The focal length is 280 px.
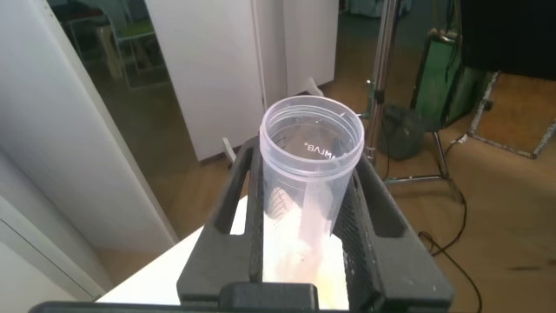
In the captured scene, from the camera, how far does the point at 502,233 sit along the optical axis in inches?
41.22

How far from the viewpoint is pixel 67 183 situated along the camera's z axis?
32.69 inches

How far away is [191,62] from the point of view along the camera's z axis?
1119mm

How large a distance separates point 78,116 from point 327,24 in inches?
57.61

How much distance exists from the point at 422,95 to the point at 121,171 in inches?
59.77

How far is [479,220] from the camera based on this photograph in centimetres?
109.6

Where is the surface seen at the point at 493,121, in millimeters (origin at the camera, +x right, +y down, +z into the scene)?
(1063, -187, 1364)

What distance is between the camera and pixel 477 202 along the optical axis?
45.64 inches

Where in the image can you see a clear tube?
(310, 165)

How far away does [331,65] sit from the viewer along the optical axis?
1888 mm

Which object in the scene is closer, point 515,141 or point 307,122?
point 307,122

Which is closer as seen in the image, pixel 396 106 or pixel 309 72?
pixel 396 106

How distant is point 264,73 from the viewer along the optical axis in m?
1.318

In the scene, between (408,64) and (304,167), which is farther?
(408,64)

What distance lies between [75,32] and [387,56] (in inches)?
110.14

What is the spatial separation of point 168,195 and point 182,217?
167 mm

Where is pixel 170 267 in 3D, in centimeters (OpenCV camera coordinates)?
(-10.7, 11.0, 28.5)

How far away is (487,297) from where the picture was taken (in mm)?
885
